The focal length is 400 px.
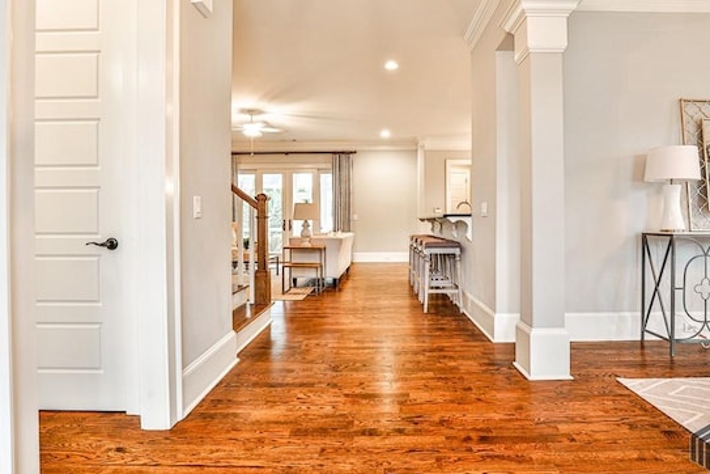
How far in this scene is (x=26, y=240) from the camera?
41.9 inches

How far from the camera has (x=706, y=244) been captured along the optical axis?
3020 mm

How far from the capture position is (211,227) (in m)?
2.51

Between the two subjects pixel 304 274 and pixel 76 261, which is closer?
pixel 76 261

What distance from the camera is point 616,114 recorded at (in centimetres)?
305

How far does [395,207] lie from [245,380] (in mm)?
7158

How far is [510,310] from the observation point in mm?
3185

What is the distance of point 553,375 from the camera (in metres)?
2.42

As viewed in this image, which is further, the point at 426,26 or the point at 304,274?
the point at 304,274

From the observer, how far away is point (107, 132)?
6.88ft

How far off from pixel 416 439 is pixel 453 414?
0.30 meters

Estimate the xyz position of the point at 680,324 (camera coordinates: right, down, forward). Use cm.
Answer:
(258, 69, 307)

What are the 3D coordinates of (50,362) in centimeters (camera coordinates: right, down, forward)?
(-156, 64, 220)

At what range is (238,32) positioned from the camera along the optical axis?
383cm

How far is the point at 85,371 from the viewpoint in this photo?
2.19 meters

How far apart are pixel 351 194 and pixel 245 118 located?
296cm

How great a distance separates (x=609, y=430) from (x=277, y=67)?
4.55 metres

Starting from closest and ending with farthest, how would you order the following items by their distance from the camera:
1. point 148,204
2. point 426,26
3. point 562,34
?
point 148,204, point 562,34, point 426,26

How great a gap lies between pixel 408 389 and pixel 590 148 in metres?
2.32

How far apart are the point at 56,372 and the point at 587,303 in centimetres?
351

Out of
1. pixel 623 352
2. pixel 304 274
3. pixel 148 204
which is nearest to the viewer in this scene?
pixel 148 204

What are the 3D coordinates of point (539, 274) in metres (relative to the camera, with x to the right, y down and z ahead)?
(1.15, 0.23, 2.45)

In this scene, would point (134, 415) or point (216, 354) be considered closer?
point (134, 415)
